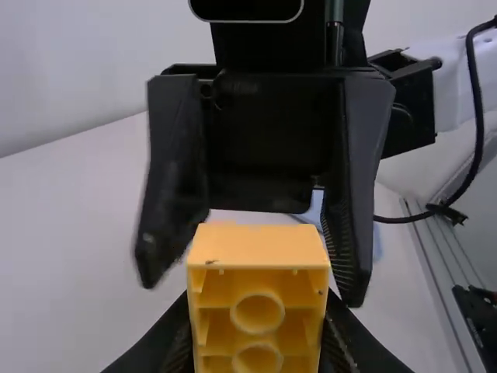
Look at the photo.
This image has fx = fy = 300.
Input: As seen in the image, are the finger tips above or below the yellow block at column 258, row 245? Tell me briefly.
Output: The finger tips appear below the yellow block at column 258, row 245 in the image.
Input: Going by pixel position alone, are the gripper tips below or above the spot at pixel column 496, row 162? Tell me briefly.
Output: The gripper tips appear below the spot at pixel column 496, row 162 in the photo.
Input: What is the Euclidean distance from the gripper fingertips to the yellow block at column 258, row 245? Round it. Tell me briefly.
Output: 0.03m away.
